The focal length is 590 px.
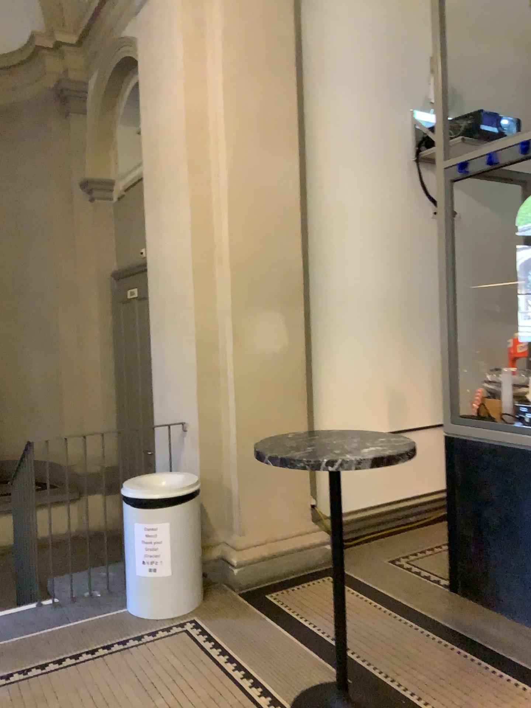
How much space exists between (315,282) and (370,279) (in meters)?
0.55

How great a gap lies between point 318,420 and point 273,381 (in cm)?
70

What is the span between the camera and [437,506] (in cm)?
475

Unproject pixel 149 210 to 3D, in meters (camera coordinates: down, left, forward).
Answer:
(-1.01, 0.85, 4.38)

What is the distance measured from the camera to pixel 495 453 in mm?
3160

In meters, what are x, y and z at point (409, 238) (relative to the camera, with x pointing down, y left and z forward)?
(-0.90, -1.20, 4.89)

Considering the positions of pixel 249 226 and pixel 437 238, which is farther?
pixel 437 238

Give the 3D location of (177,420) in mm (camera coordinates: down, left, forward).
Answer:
(508, 598, 4043)

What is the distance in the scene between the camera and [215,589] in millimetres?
3568

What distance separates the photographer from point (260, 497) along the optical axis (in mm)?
3809

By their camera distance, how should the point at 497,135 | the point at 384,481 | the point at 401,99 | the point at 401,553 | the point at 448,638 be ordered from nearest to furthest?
1. the point at 448,638
2. the point at 497,135
3. the point at 401,553
4. the point at 384,481
5. the point at 401,99

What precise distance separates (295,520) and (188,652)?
49.3 inches

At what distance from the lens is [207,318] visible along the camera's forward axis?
3779 millimetres

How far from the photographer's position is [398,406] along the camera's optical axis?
4.78m

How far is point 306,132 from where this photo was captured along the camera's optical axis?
4316mm

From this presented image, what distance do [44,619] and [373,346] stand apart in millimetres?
2927

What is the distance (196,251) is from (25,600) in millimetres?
2429

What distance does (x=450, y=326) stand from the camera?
11.3ft

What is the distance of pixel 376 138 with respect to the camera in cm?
470

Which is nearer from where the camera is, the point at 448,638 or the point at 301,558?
the point at 448,638

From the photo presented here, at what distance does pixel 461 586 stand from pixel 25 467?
9.00 feet

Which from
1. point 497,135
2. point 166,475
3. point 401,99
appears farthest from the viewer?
point 401,99

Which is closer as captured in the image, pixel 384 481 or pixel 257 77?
pixel 257 77
